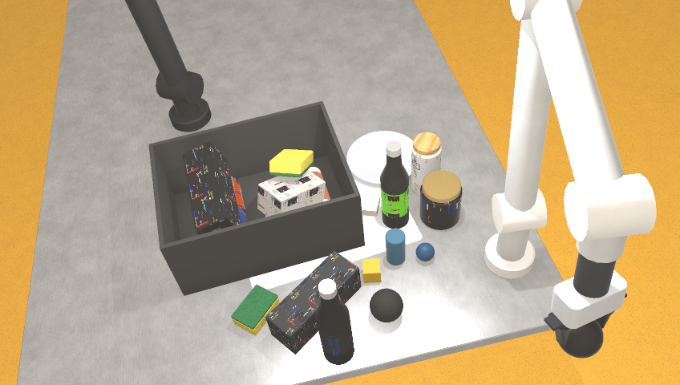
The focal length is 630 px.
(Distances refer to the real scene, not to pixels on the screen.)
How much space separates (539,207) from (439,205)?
223 mm

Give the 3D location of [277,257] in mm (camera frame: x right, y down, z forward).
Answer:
(-132, 135, 1315)

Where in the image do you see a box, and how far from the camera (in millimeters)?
(305, 300), 1210 millimeters

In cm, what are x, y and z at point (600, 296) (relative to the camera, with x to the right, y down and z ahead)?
(35.5, 14.2, 85.7)

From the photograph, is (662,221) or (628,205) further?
(662,221)

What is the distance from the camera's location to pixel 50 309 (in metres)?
1.33

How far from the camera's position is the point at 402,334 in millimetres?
1225

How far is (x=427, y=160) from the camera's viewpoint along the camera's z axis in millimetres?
1350

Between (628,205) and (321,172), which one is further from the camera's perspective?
(321,172)

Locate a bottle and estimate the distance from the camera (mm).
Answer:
(333, 325), 1086 mm

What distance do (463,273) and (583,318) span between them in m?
0.44

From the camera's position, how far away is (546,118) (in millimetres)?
1034

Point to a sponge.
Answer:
(255, 310)

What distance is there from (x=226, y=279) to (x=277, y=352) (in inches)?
7.93

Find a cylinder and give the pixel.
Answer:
[395,246]

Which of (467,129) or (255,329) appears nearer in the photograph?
(255,329)

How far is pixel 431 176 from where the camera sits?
1.34 metres

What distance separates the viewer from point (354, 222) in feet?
4.27

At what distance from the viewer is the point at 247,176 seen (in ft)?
5.02

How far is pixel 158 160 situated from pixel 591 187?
3.157 feet

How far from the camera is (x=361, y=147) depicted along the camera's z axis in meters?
1.55
